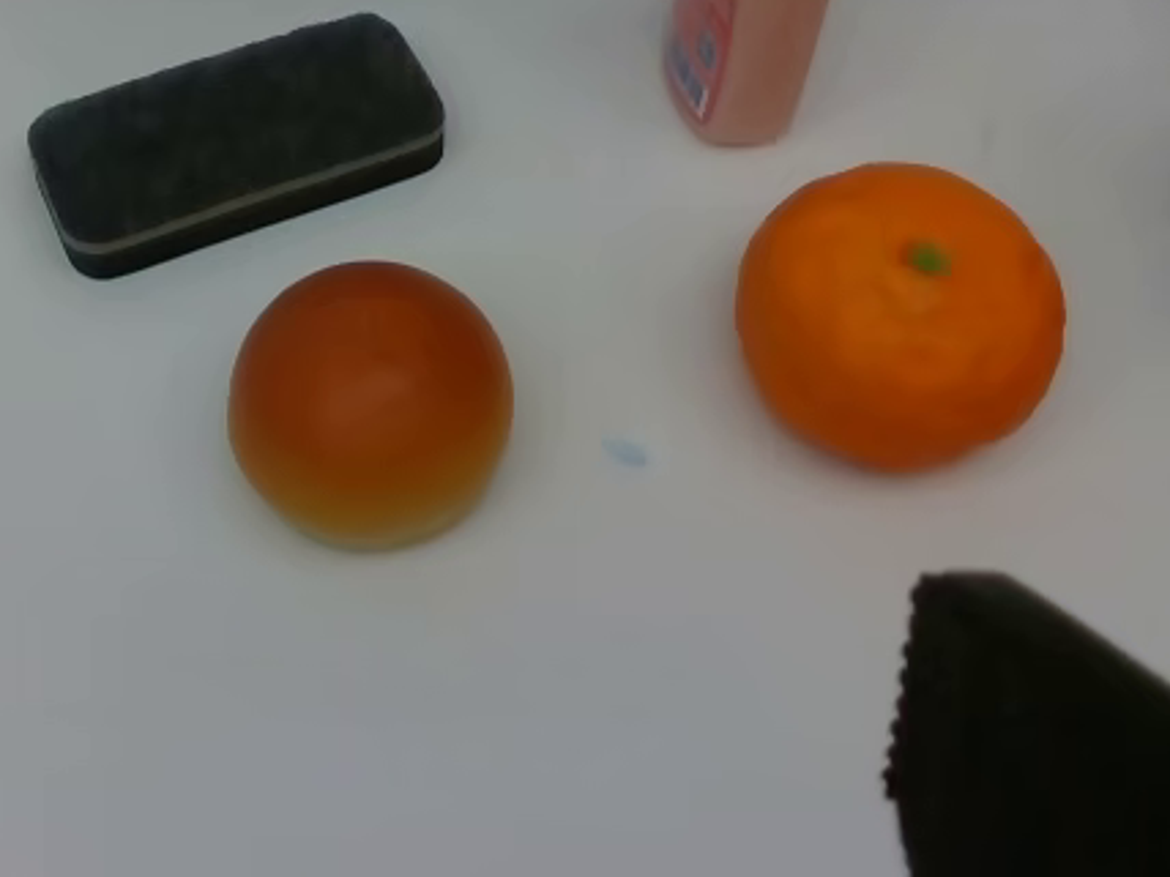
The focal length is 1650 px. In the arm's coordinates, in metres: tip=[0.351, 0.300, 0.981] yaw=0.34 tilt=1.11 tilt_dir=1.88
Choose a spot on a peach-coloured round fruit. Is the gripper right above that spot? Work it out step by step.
Peach-coloured round fruit: at (370, 400)
Spot straight below the gripper: below the image
Error right in the image ~ 0.012 m
Error up in the image ~ 0.136 m
Image right, in the arm's axes = (cos(yaw), sin(yaw)) = (cos(0.34), sin(0.34)) = (0.943, 0.333)
Image up, in the arm's axes = (-sin(yaw), cos(yaw)) = (-0.333, 0.943)
Move = error right * image right + error up * image up = 0.012 * (0.943, 0.333) + 0.136 * (-0.333, 0.943) = (-0.034, 0.132) m
Target = tip + move = (0.351, 0.300) + (-0.034, 0.132) = (0.317, 0.432) m
Length of the move = sqrt((-0.034)**2 + 0.132**2) = 0.136 m
Lined up (within 0.02 m)? 0.136 >= 0.02, so no
